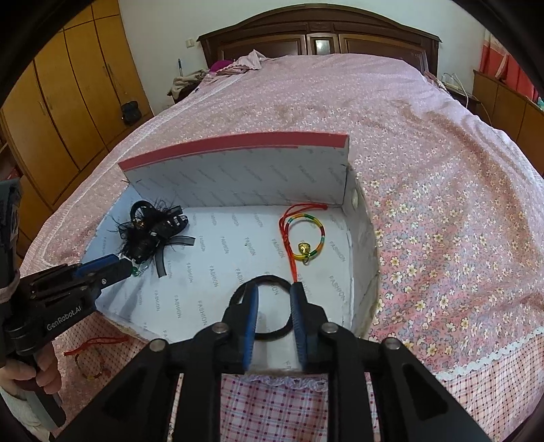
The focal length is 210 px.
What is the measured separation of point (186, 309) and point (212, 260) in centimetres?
5.3

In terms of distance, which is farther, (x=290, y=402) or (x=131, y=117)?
(x=131, y=117)

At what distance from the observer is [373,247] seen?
0.392 feet

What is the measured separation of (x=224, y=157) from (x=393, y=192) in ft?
0.602

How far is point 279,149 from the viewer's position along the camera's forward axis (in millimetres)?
166

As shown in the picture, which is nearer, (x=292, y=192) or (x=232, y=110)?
(x=292, y=192)

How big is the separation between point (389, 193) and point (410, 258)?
3.24 inches

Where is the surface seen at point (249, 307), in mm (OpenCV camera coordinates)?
(-11, 35, 97)

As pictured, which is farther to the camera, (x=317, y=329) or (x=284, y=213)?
(x=284, y=213)

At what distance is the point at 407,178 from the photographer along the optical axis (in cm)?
21.2

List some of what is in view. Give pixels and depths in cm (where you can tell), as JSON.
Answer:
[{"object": "gold bell", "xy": [304, 249], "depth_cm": 17.9}, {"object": "headboard", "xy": [320, 37]}, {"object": "black hair tie", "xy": [269, 306]}]

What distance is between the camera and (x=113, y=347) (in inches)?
5.52

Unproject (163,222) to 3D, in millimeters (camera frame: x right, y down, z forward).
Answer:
(-112, -14, 193)

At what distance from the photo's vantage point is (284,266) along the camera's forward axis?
0.174 m

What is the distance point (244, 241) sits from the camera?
0.199 m

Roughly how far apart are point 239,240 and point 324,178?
100 millimetres

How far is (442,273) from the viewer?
5.27 inches

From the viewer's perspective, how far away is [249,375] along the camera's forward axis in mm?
123
